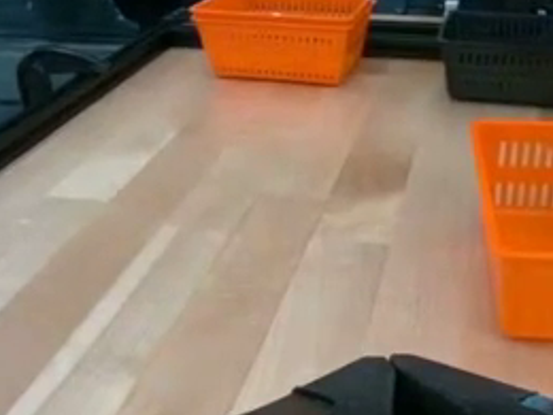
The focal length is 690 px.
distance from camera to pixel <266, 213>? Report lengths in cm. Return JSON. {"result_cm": 45}
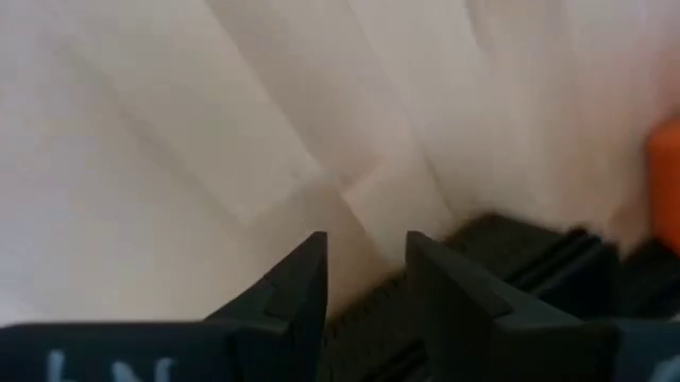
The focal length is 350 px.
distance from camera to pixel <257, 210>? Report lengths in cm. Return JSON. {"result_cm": 19}
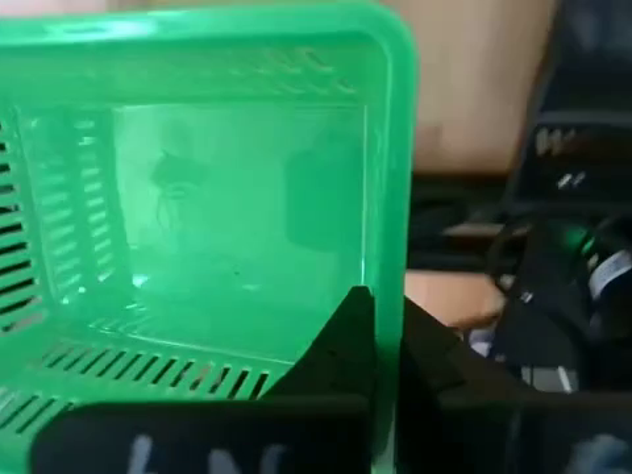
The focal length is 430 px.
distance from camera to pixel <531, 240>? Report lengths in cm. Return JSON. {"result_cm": 25}
